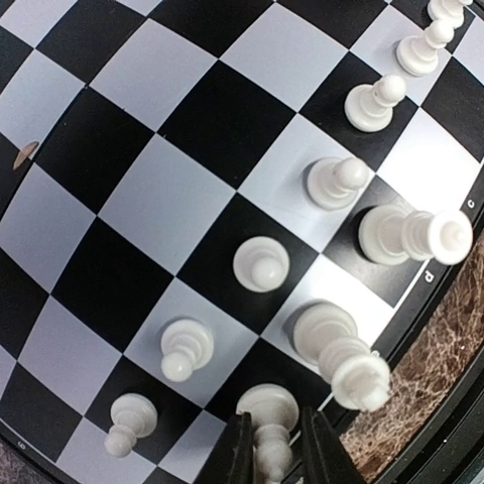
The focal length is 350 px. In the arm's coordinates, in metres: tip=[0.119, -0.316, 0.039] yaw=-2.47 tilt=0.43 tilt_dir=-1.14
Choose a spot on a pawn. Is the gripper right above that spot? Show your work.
Pawn: at (133, 413)
Spot straight below the gripper: (277, 426)
Error right in the image ≈ -0.044 m
Error up in the image ≈ 0.002 m
Image right, in the arm's axes = (cos(yaw), sin(yaw)) = (cos(-2.47), sin(-2.47)) = (-0.783, -0.622)
Image up, in the arm's axes = (-sin(yaw), cos(yaw)) = (0.622, -0.783)
Move = error right · image right + error up · image up = -0.044 · (-0.783, -0.622) + 0.002 · (0.622, -0.783) = (0.036, 0.026) m
Target = tip + move = (0.119, -0.316) + (0.036, 0.026) = (0.155, -0.290) m
Distance to move = √(0.036² + 0.026²) = 0.044 m
Lined up (within 0.02 m)? 0.044 ≥ 0.02, so no
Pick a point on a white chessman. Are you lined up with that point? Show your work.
White chessman: at (369, 105)
Spot straight below the gripper: (277, 426)
Error right in the image ≈ 0.030 m
Error up in the image ≈ 0.095 m
Image right, in the arm's axes = (cos(yaw), sin(yaw)) = (cos(-2.47), sin(-2.47)) = (-0.783, -0.622)
Image up, in the arm's axes = (-sin(yaw), cos(yaw)) = (0.622, -0.783)
Move = error right · image right + error up · image up = 0.030 · (-0.783, -0.622) + 0.095 · (0.622, -0.783) = (0.036, -0.093) m
Target = tip + move = (0.119, -0.316) + (0.036, -0.093) = (0.155, -0.409) m
Distance to move = √(0.036² + (-0.093)²) = 0.100 m
Lined up (within 0.02 m)? 0.100 ≥ 0.02, so no
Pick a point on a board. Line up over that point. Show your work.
Board: at (178, 116)
Spot straight below the gripper: (277, 426)
Error right in the image ≈ -0.028 m
Error up in the image ≈ 0.094 m
Image right, in the arm's axes = (cos(yaw), sin(yaw)) = (cos(-2.47), sin(-2.47)) = (-0.783, -0.622)
Image up, in the arm's axes = (-sin(yaw), cos(yaw)) = (0.622, -0.783)
Move = error right · image right + error up · image up = -0.028 · (-0.783, -0.622) + 0.094 · (0.622, -0.783) = (0.080, -0.056) m
Target = tip + move = (0.119, -0.316) + (0.080, -0.056) = (0.199, -0.372) m
Distance to move = √(0.080² + (-0.056)²) = 0.098 m
Lined up already (within 0.02 m)? 0.098 ≥ 0.02, so no
